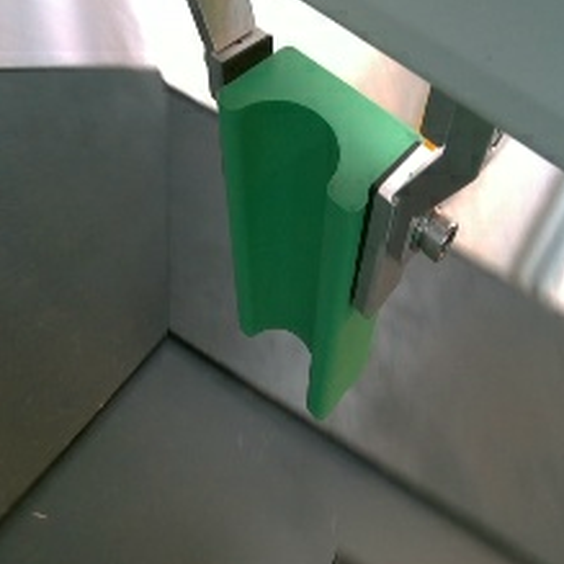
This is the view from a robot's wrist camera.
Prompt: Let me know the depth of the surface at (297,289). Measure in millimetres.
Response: roughly 175 mm

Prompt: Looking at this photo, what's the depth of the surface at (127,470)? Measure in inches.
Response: roughly 12.1 in

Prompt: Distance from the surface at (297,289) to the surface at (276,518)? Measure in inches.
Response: roughly 8.1 in

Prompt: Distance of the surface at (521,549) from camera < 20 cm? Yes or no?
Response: no

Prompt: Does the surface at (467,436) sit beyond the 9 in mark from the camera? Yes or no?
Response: yes

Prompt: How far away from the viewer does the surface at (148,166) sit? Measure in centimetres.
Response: roughly 43.7 cm

